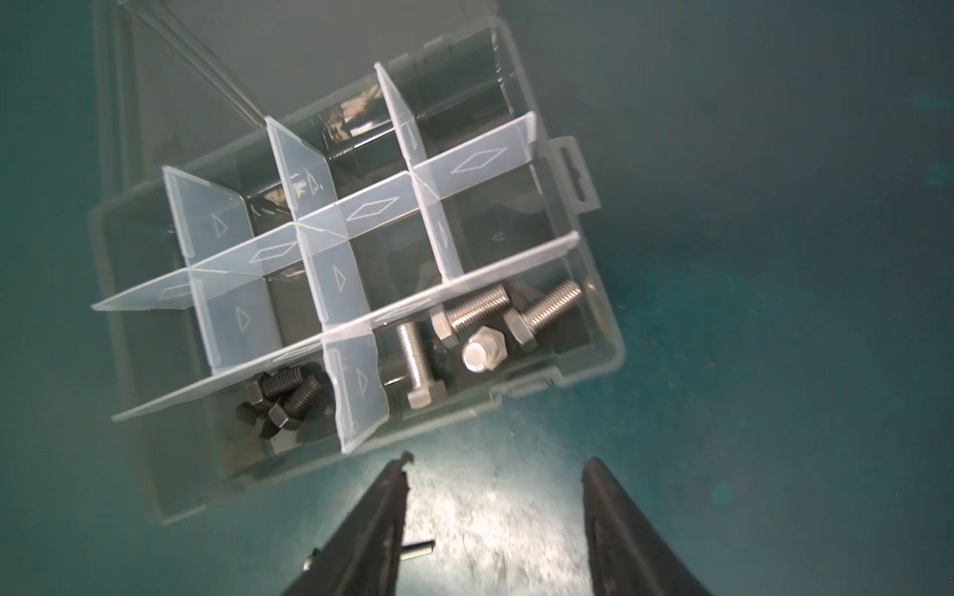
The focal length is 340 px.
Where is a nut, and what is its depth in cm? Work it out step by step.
Position in the image: (485, 348)
Endpoints: (471, 336), (498, 364)
Apparent span = √((498 - 471)² + (364 - 336)²) = 39 px
Actual span ≈ 2.2 cm
Depth = focal length × actual span / apparent span = 340 × 2.2 / 39 = 19.2 cm
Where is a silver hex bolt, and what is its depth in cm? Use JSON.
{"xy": [448, 321], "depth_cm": 21.6}
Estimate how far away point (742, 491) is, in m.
0.205
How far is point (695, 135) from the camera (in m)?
0.224
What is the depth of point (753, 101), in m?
0.220
